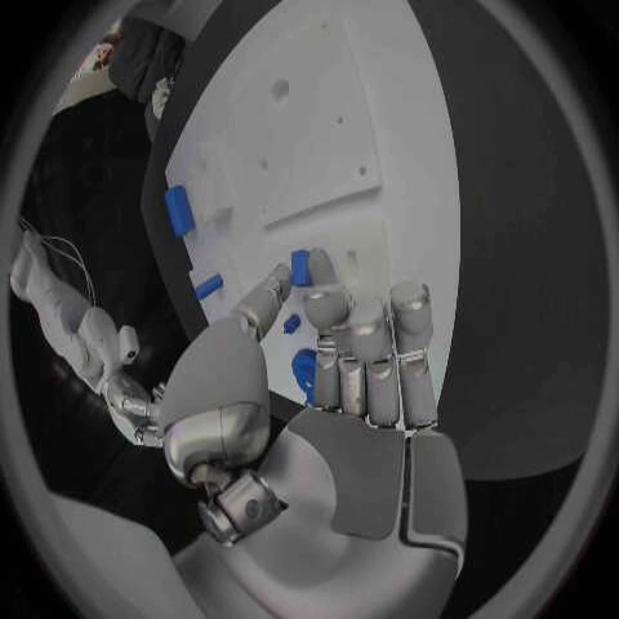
Operator: depth from camera for the small blue peg located at 299,267
Answer in inches. No need to be exact. Digits only.
Robot: 5
Operator: How far back from the lens is pixel 461,392? Answer in inches. No need to be exact. Digits only.
Robot: 5
Operator: Does pixel 231,297 fall at a range of less than 16 inches from the camera? Answer yes or no.
Robot: yes
Operator: What's the camera's distance to pixel 306,236? Answer in inches. No need to be exact. Digits only.
Robot: 6
